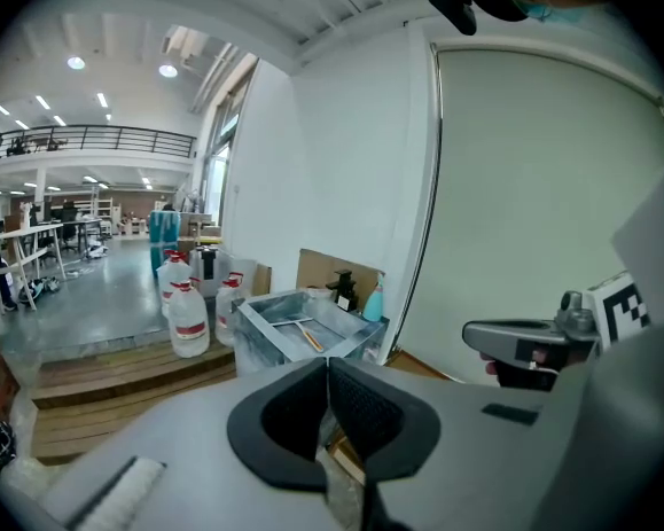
As far as I can tell, the spot at pixel (x=260, y=268) is 1.49 m from the camera.
Of the spot at pixel (x=478, y=228) and the spot at pixel (x=414, y=317), the one with the larger depth is the spot at pixel (x=414, y=317).
Between the spot at pixel (x=392, y=254) and the spot at pixel (x=236, y=311), the one lying at greater depth is the spot at pixel (x=392, y=254).
